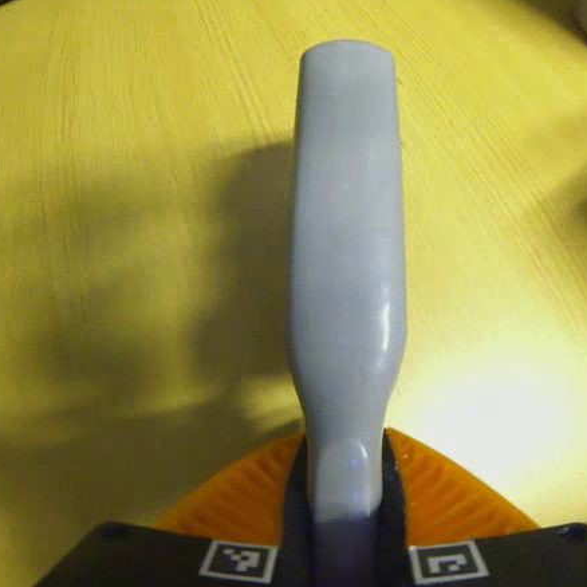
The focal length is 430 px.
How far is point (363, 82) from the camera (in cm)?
12.0
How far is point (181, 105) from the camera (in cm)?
22.4
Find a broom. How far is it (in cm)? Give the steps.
Position in the image: (349, 223)
Endpoints: (293, 372), (397, 374)
Size in pixels = sqrt((397 - 293)^2 + (374 - 372)^2) = 104 px
Actual size: about 2.6 cm
Distance from the camera = focal length * actual size / size in pixels = 430 * 2.6 / 104 = 10.8 cm
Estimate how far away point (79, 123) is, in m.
0.212
